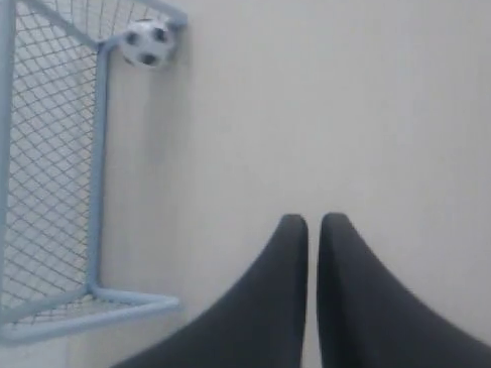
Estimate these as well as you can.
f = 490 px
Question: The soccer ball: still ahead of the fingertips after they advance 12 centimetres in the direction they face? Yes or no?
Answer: yes

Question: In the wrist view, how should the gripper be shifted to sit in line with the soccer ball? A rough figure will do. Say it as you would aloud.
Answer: left by twelve centimetres, up by one centimetre

